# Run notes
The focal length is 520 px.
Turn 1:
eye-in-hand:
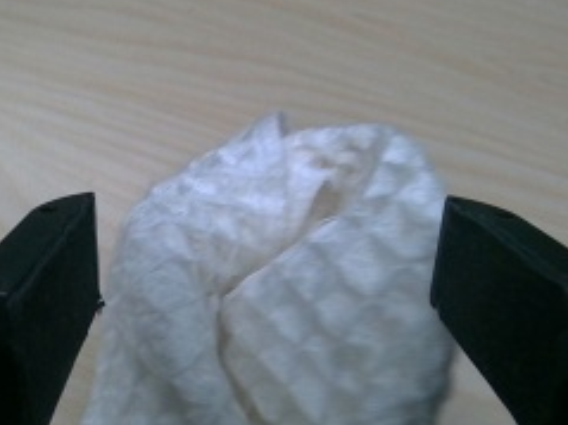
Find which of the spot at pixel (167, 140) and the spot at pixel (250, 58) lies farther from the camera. The spot at pixel (250, 58).
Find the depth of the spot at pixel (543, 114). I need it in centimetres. 26.3 cm.
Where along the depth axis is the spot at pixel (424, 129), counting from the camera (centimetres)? 24.2 cm.
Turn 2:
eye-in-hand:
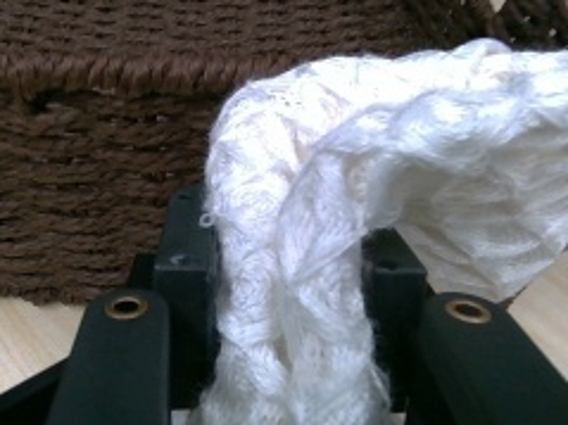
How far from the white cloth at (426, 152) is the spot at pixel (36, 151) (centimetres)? 10.3 cm.
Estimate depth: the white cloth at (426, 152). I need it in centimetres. 7.5 cm.
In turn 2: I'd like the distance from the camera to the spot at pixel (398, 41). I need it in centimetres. 30.7 cm.
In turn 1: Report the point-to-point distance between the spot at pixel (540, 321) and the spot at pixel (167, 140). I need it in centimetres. 16.4 cm.
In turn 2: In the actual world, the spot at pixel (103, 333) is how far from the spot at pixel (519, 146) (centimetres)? 6.3 cm.
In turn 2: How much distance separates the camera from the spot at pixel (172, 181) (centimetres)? 14.5 cm.
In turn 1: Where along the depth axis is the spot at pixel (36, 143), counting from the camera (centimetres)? 19.6 cm.
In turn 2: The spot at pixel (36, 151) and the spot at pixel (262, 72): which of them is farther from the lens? The spot at pixel (36, 151).
